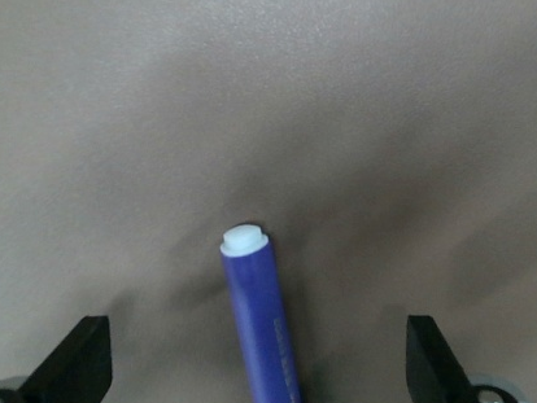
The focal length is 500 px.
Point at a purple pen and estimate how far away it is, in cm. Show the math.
Pixel: (248, 255)
Endpoints: (240, 340), (287, 331)
Size in pixels = √((287 − 240)² + (340 − 331)²) = 48 px
Actual size ≈ 1.4 cm
Depth = focal length × actual size / size in pixels = 500 × 1.4 / 48 = 14.6 cm
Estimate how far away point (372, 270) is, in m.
0.16
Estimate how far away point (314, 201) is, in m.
0.15
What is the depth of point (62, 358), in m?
0.12
